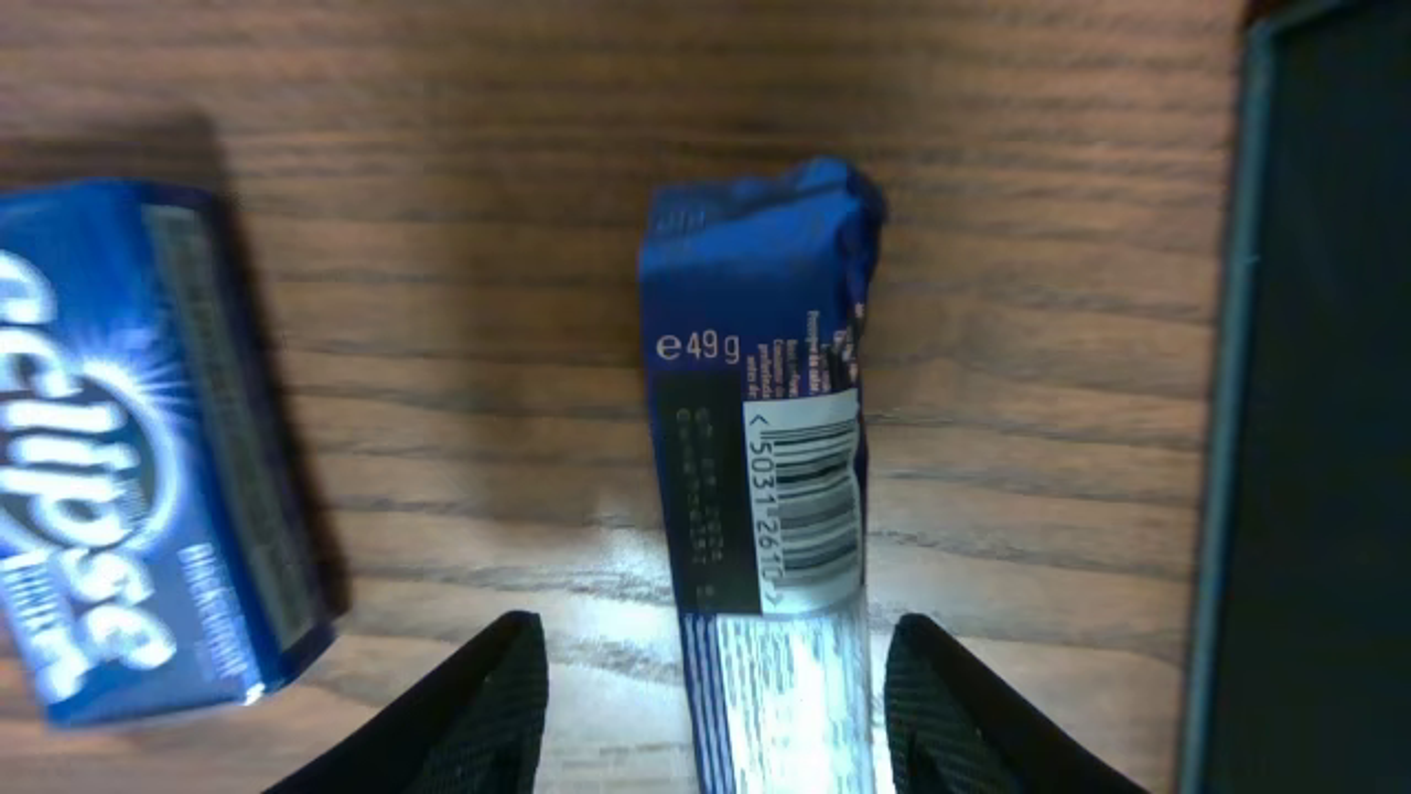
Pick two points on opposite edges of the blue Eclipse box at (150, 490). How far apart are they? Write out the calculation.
True span ≈ 7.7 cm
Edges: (100, 180), (186, 711)
Span in the image = √((186 − 100)² + (711 − 180)²) = 538 px
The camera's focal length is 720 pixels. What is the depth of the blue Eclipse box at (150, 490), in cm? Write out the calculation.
Distance = focal length × true span / span in the image = 720 × 7.7 / 538 = 10.3 cm
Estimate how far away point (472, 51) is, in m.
0.110
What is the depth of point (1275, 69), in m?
0.110
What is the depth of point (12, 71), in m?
0.110
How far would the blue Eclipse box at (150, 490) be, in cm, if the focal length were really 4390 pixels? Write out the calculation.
Distance = focal length × true span / span in the image = 4390 × 7.7 / 538 = 62.8 cm
